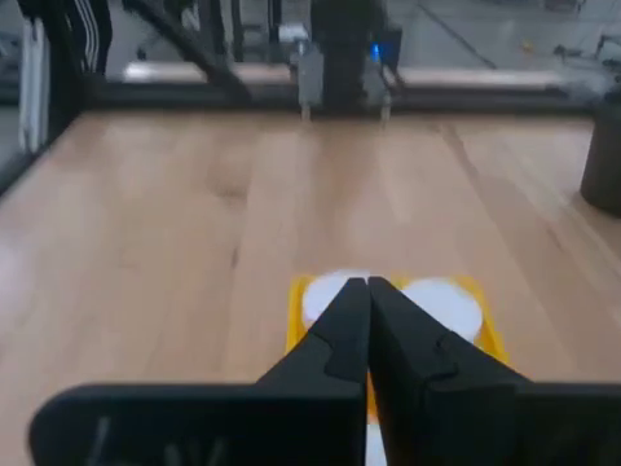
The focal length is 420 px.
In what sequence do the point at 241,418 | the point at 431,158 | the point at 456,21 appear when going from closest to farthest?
the point at 241,418 → the point at 431,158 → the point at 456,21

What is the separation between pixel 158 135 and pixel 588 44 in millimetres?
4886

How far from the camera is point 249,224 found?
383 millimetres

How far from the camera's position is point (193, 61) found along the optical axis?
53.7 centimetres

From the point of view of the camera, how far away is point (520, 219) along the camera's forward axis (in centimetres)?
39.8

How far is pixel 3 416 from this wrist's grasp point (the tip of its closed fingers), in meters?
0.24

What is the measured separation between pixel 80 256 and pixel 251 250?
5.35 inches

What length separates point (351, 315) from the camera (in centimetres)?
8.2

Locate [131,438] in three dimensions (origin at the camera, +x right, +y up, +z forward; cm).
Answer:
(-1.5, -1.7, 3.6)

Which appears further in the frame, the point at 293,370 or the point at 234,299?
the point at 234,299

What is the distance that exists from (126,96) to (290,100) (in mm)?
215

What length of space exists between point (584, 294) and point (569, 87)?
45.9 centimetres

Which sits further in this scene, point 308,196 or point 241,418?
point 308,196

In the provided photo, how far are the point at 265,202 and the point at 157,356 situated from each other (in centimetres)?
18.4

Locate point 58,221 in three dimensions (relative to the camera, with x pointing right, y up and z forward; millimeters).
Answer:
(-223, 10, 381)

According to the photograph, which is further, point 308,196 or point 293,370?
point 308,196

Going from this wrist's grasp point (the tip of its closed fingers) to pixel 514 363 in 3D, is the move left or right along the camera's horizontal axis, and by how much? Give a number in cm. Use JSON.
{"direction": "right", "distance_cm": 12.0}

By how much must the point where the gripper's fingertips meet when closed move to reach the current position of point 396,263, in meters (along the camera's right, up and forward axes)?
(0.056, -0.006, 0.237)

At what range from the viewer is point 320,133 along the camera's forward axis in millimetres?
528

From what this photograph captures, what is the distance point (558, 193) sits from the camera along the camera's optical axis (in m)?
0.43

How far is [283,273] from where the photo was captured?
13.14 inches

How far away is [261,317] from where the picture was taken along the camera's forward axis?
29.9cm

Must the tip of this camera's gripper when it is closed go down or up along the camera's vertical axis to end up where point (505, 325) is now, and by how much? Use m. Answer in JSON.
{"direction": "down", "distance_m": 0.048}

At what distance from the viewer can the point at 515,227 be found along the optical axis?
1.268 feet

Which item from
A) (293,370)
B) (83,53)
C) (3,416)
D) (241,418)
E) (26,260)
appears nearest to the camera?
(241,418)

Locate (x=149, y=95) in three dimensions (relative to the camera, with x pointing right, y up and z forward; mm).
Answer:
(-213, 183, 566)

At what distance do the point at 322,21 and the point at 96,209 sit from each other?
33.6cm
